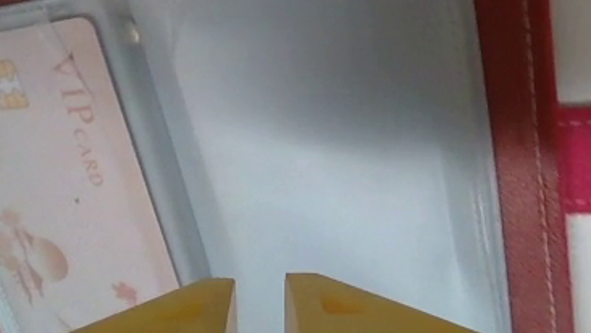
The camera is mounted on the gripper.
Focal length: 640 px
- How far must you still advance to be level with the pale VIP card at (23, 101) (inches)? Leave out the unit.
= 2.2
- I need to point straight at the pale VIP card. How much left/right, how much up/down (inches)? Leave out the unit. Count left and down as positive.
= [+2.0, -0.1]
